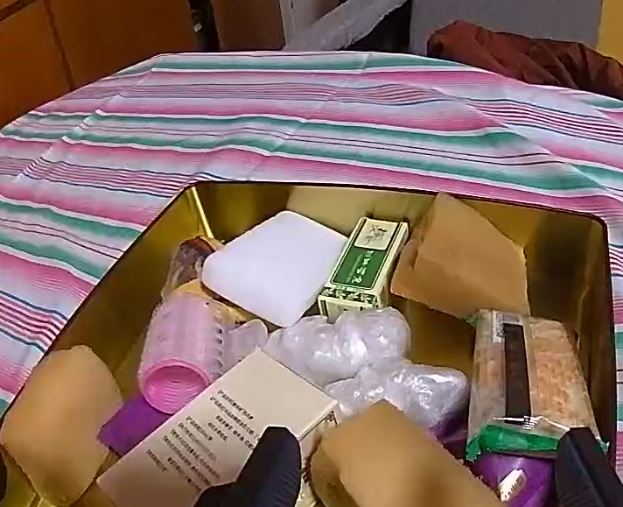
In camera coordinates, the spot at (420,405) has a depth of 0.220 m.
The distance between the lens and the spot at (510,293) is 0.271 m.
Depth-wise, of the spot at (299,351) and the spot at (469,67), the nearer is the spot at (299,351).
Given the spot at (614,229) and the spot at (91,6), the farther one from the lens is the spot at (91,6).
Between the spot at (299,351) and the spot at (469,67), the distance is 0.389 m.
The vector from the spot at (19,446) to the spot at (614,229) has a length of 0.372 m.
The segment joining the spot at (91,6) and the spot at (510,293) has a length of 0.963 m.
